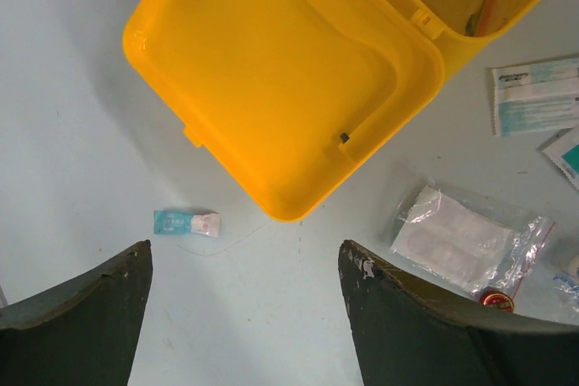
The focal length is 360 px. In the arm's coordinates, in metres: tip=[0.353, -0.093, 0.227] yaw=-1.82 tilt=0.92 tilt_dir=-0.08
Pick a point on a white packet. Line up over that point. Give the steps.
White packet: pixel (574, 152)
Where the gripper would land: (295, 228)
Gap right in the picture ~ 0.238 m
Gap up in the picture ~ 0.066 m
Picture right, in the arm's axes = (cos(yaw), sin(yaw)) = (cos(-1.82), sin(-1.82)) = (-0.247, -0.969)
Picture up, in the arm's axes = (-sin(yaw), cos(yaw)) = (0.969, -0.247)
Move = gap right * picture right + gap up * picture up = 0.238 * (-0.247, -0.969) + 0.066 * (0.969, -0.247) = (0.005, -0.247) m
New position = tip + move = (0.353, -0.093) + (0.005, -0.247) = (0.358, -0.340) m
Length of the move = sqrt(0.005**2 + (-0.247)**2) = 0.247 m
Lined up before the move (within 0.02 m)? 0.247 >= 0.02, so no
